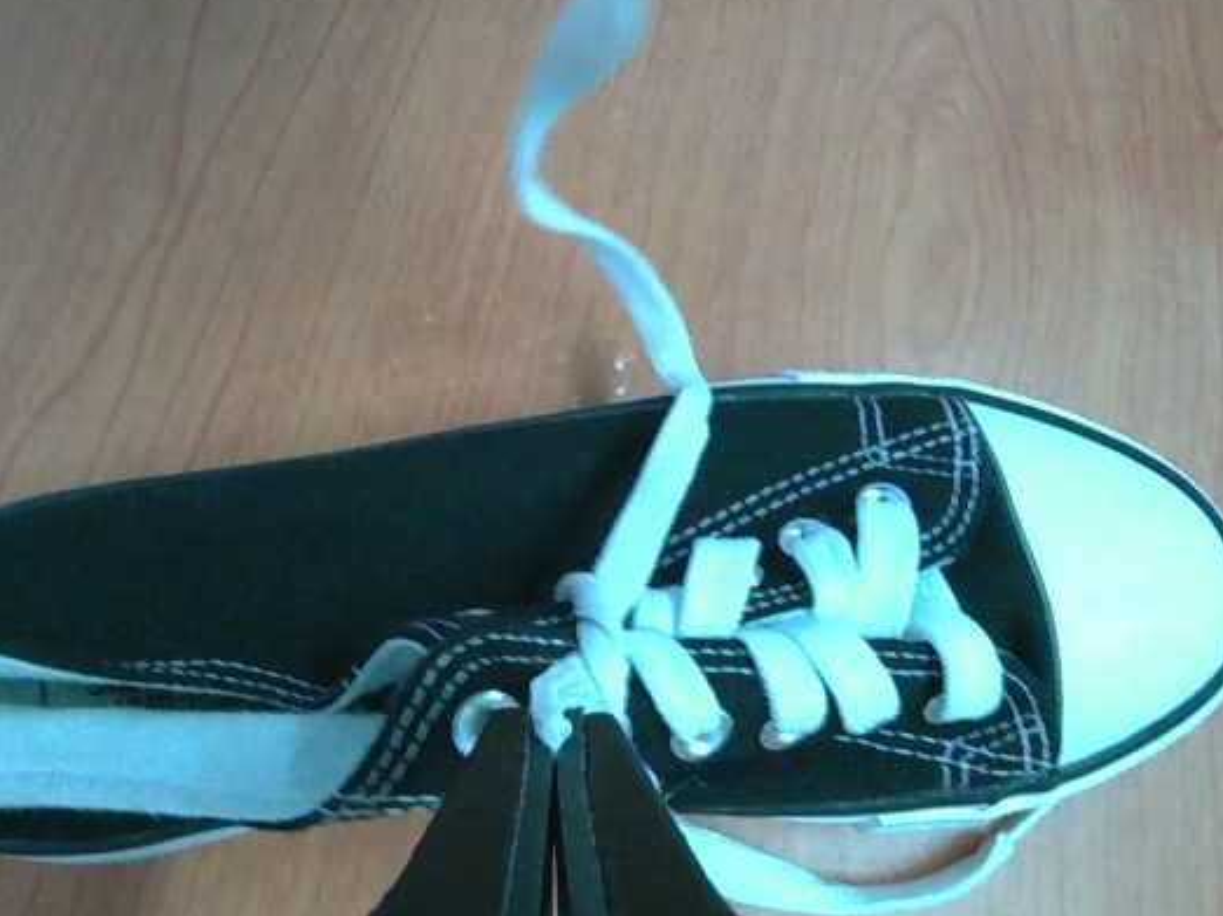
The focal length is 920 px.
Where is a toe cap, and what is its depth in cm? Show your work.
Position in the image: (1137, 561)
Endpoints: (1094, 432), (1169, 737)
Size in pixels = sqrt((1169 - 1094)**2 + (737 - 432)**2) = 314 px
Physical size ~ 5.8 cm
Distance = focal length * physical size / size in pixels = 920 * 5.8 / 314 = 17.0 cm
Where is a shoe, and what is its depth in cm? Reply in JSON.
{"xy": [877, 598], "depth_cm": 15.2}
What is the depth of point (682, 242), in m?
0.225
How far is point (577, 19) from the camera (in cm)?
23.8
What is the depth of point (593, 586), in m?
0.142
